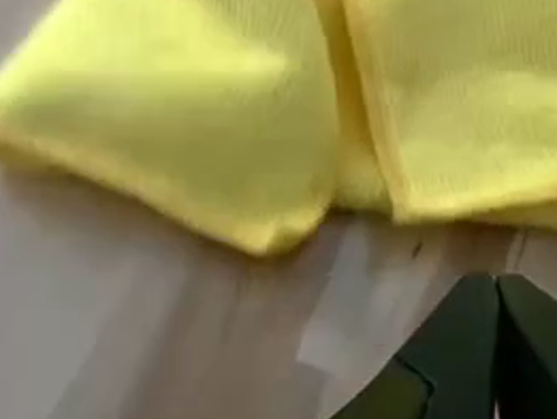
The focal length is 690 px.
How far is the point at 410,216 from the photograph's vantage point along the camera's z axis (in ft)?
0.596

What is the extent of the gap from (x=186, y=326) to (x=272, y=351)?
0.072ft

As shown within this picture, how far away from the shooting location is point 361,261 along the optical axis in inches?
7.50

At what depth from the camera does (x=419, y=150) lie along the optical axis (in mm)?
183

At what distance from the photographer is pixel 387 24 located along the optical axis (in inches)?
7.17

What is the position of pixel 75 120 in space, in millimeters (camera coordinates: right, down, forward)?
(-44, -20, 171)

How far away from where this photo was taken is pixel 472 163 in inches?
7.08

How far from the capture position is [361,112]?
19.3 cm

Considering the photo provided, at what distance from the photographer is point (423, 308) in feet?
0.612

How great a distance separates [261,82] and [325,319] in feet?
0.208

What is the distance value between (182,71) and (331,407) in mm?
89

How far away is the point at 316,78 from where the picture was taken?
0.174 metres

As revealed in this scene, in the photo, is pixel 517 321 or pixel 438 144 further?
pixel 438 144

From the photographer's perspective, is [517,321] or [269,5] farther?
[269,5]

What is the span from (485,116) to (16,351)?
0.129m

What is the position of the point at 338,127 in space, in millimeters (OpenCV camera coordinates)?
(16, -22, 184)

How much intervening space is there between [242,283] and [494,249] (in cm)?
7.1

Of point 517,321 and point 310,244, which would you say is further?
point 310,244

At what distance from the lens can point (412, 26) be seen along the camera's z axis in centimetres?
18.2

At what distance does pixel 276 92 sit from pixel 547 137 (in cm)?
7.4

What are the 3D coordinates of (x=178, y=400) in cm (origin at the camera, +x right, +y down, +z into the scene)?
(-2.3, 4.6, 17.7)
